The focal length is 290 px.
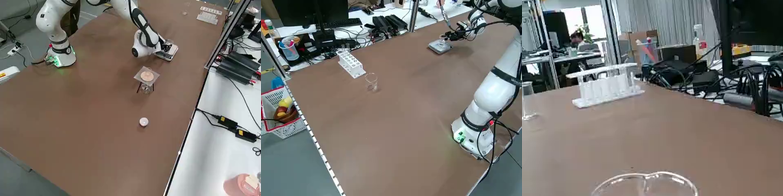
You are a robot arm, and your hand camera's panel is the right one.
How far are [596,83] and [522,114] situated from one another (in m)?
0.23

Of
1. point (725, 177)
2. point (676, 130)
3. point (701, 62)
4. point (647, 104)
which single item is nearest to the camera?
point (725, 177)

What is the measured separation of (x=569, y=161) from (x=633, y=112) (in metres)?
0.28

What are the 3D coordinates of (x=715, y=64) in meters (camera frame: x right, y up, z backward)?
(0.276, 0.145, -1.255)

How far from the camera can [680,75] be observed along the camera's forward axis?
0.99 m

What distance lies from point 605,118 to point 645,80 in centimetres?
45.6

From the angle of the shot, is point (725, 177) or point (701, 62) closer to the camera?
point (725, 177)

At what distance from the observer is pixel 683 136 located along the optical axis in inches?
20.62

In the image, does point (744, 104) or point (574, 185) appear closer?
point (574, 185)

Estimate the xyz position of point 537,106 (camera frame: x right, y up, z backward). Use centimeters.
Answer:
(-39.8, -2.9, -99.9)

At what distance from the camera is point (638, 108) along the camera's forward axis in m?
0.77

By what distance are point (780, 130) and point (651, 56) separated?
0.86m

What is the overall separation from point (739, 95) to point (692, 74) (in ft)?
1.08

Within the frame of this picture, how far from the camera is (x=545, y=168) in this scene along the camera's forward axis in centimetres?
47.4

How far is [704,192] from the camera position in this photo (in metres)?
0.34

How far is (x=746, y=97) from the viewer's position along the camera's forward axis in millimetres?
652

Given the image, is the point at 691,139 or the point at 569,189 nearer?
the point at 569,189

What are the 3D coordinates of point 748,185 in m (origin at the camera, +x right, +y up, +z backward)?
(0.116, -0.107, -0.338)

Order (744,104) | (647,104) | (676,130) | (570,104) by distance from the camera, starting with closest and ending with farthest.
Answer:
(676,130)
(744,104)
(647,104)
(570,104)

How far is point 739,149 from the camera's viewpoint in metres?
0.44

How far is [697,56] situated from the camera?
1.29 m

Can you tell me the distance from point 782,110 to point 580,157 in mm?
406

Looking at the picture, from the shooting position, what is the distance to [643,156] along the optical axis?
1.528 ft
